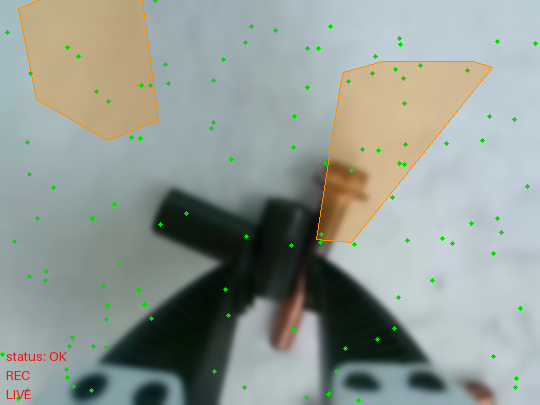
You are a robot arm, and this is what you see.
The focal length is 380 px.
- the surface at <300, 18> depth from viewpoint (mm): 131
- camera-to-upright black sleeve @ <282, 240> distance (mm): 128
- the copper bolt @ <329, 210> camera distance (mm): 131
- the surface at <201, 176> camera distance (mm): 141
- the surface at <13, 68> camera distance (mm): 135
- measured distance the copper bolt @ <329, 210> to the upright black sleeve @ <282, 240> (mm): 19
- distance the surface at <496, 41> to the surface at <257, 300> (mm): 126
